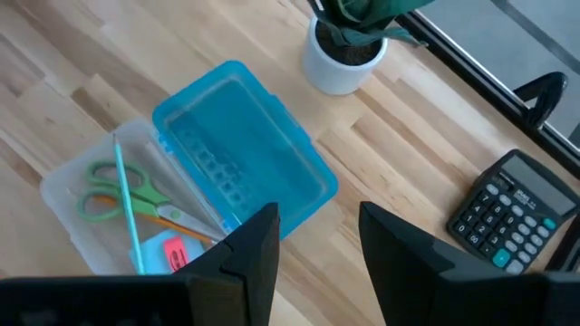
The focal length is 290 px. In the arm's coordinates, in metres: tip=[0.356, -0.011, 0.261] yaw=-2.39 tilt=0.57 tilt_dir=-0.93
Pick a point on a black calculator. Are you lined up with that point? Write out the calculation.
Black calculator: pixel (507, 213)
Spot straight below the gripper: (289, 221)
Error right in the picture ≈ 0.295 m
Error up in the picture ≈ 0.011 m
Picture right, in the arm's axes = (cos(yaw), sin(yaw)) = (cos(-2.39), sin(-2.39)) = (-0.731, -0.683)
Picture up, in the arm's axes = (-sin(yaw), cos(yaw)) = (0.683, -0.731)
Move = error right · picture right + error up · picture up = 0.295 · (-0.731, -0.683) + 0.011 · (0.683, -0.731) = (-0.208, -0.210) m
New position = tip + move = (0.356, -0.011) + (-0.208, -0.210) = (0.148, -0.221) m
Distance to move = √((-0.208)² + (-0.210)²) = 0.296 m
Lined up (within 0.02 m)? 0.296 ≥ 0.02, so no
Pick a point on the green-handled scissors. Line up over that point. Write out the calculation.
Green-handled scissors: pixel (114, 189)
Spot straight below the gripper: (289, 221)
Error right in the picture ≈ -0.216 m
Error up in the picture ≈ 0.037 m
Picture right, in the arm's axes = (cos(yaw), sin(yaw)) = (cos(-2.39), sin(-2.39)) = (-0.731, -0.683)
Picture up, in the arm's axes = (-sin(yaw), cos(yaw)) = (0.683, -0.731)
Move = error right · picture right + error up · picture up = -0.216 · (-0.731, -0.683) + 0.037 · (0.683, -0.731) = (0.183, 0.120) m
New position = tip + move = (0.356, -0.011) + (0.183, 0.120) = (0.539, 0.109) m
Distance to move = √(0.183² + 0.120²) = 0.219 m
Lined up to begin with (within 0.02 m)? 0.219 ≥ 0.02, so no
